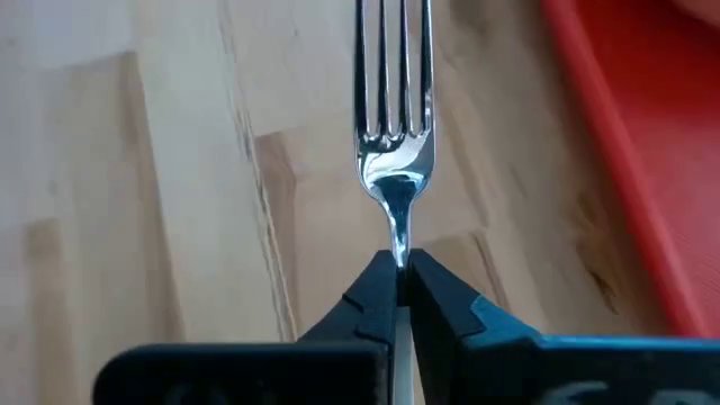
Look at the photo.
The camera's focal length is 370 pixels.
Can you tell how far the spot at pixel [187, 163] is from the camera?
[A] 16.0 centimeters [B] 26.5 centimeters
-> [A] 16.0 centimeters
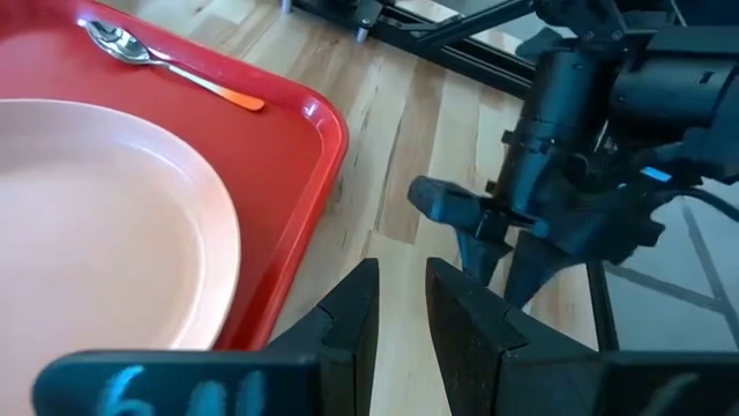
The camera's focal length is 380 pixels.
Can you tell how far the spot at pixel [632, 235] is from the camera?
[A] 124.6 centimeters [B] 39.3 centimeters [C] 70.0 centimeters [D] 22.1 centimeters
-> [D] 22.1 centimeters
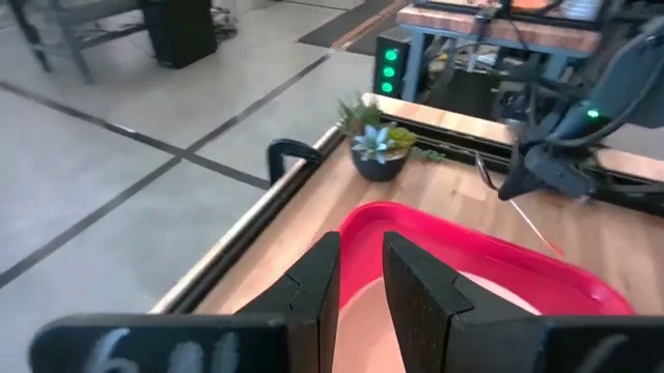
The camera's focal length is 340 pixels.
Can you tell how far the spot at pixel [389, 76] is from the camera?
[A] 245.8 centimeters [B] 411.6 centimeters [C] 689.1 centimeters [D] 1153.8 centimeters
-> [A] 245.8 centimeters
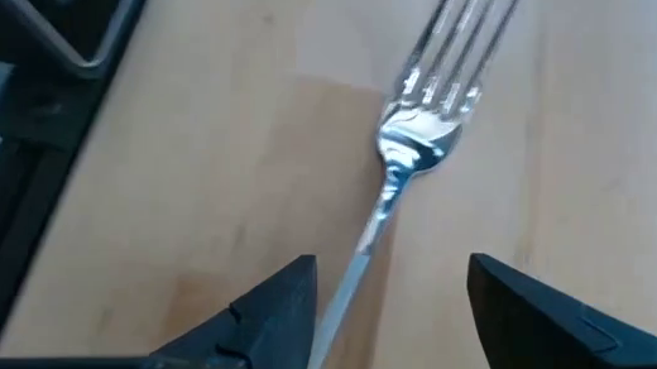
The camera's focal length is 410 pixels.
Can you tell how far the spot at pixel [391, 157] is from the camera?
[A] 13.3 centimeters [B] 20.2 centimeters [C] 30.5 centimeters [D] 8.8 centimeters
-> [A] 13.3 centimeters
